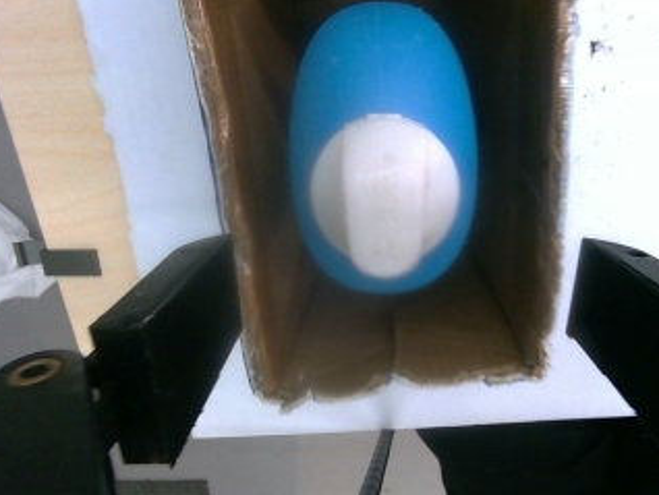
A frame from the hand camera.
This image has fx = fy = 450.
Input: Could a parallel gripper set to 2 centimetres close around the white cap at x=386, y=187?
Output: no
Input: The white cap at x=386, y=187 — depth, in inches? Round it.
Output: 4 inches
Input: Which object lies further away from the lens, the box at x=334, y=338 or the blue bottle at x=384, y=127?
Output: the box
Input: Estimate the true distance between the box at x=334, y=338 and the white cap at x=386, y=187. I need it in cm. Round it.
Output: 10 centimetres
